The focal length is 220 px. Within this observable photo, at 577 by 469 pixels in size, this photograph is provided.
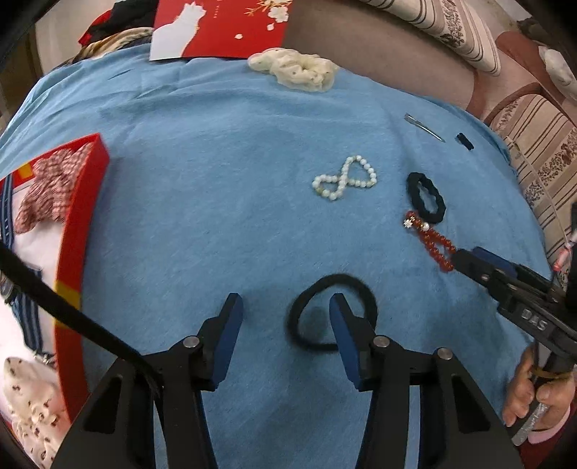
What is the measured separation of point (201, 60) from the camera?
0.250 meters

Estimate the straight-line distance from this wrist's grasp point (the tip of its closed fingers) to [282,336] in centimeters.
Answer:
2.3

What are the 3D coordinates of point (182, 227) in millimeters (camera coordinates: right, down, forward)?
(-68, -9, 133)

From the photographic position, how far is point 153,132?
6.44 inches

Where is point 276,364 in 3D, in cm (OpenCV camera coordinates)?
(-0.6, 6.8, 10.9)

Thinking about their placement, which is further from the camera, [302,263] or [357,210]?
[357,210]

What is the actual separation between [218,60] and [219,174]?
271mm

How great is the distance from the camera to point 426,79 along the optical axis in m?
0.352

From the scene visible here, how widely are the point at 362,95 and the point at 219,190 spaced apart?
0.902 ft

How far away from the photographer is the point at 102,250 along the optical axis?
11.2 cm

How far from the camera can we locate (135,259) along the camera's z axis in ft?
0.383

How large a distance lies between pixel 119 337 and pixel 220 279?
75 mm

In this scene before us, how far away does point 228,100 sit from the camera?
196 millimetres

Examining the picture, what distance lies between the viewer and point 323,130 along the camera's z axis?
0.201 m

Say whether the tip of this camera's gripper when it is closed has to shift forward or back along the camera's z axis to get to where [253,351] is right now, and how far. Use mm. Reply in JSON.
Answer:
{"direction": "back", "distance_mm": 20}

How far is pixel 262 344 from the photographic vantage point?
0.113m

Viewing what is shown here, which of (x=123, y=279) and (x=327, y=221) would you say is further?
(x=327, y=221)

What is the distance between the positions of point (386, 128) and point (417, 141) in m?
0.059

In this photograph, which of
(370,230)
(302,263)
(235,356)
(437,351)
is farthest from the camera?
(370,230)

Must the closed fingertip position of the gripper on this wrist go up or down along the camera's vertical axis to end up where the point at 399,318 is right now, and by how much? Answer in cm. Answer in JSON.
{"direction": "down", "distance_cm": 1.9}

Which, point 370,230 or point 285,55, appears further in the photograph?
point 285,55

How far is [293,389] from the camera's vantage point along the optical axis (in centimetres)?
10.4

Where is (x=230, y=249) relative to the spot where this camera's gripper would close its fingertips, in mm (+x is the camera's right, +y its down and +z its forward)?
(-35, -30, 3)

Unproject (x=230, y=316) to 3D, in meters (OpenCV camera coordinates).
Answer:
(-0.026, 0.035, 0.097)

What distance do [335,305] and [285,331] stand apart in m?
0.034

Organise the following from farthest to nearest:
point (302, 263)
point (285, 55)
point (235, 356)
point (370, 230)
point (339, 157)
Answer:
point (285, 55) > point (339, 157) > point (370, 230) > point (302, 263) > point (235, 356)

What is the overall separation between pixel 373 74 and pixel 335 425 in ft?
1.909
